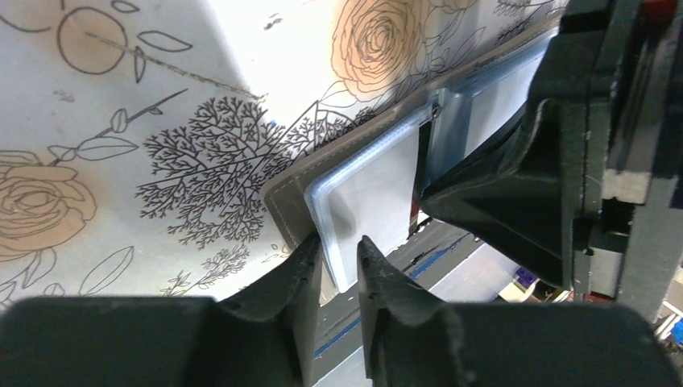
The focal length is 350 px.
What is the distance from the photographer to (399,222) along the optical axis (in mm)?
181

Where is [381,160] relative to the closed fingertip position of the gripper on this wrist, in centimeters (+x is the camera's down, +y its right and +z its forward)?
(-3.3, 1.7, -1.5)

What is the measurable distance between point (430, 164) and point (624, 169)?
0.326 ft

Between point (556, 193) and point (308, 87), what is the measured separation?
3.59 inches

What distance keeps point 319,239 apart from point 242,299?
0.060m

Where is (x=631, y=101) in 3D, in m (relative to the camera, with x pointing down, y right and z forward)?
(-0.020, 0.061, 0.072)

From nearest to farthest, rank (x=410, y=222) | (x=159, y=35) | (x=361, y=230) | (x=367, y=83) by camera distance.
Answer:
(x=159, y=35) < (x=367, y=83) < (x=361, y=230) < (x=410, y=222)

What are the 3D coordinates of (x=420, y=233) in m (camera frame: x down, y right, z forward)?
(0.024, 0.051, 0.232)

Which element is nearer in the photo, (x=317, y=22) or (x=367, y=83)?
(x=317, y=22)

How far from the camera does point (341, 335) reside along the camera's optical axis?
257 mm

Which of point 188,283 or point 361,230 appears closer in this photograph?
point 188,283

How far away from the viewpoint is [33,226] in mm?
82

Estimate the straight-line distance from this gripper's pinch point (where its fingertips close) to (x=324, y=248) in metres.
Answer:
0.007

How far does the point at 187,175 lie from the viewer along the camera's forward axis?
3.89 inches

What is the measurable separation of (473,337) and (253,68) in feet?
0.274

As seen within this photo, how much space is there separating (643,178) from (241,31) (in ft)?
0.296

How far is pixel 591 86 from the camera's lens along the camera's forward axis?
73 millimetres

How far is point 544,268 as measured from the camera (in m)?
0.144

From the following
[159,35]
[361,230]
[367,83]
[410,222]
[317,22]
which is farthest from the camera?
[410,222]

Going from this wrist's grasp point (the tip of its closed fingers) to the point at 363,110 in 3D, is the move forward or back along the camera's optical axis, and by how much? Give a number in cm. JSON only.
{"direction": "back", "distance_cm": 2.3}

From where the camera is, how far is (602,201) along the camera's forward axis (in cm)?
9.5

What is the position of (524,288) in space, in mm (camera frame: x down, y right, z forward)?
(169, 337, 639)

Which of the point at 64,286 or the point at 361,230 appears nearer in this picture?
the point at 64,286

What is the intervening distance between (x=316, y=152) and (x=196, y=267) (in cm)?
5.9

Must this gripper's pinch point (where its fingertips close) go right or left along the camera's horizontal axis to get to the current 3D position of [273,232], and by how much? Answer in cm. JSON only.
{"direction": "left", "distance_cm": 2.6}

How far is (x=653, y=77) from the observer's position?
0.072 m

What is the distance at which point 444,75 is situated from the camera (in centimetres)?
13.8
